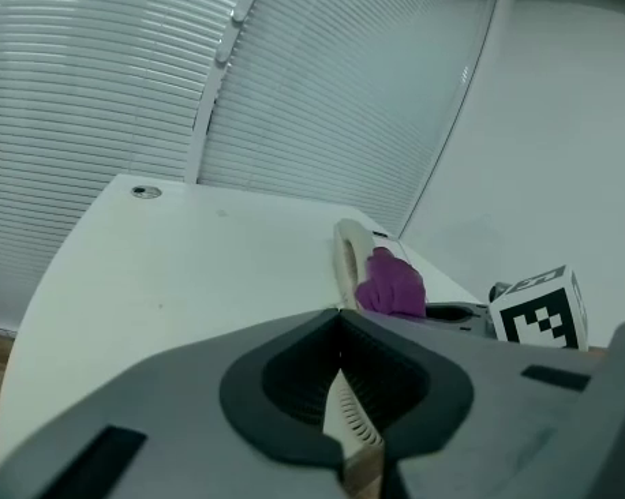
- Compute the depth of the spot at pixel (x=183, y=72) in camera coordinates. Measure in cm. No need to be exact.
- about 34 centimetres
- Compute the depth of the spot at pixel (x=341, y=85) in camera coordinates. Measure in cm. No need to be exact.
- about 52 centimetres
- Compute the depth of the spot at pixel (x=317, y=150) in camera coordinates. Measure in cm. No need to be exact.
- about 64 centimetres
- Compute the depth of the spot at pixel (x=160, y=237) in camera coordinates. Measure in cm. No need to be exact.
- about 32 centimetres
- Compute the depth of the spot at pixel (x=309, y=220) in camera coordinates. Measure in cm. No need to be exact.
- about 58 centimetres
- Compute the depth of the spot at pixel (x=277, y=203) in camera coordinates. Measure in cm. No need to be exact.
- about 60 centimetres
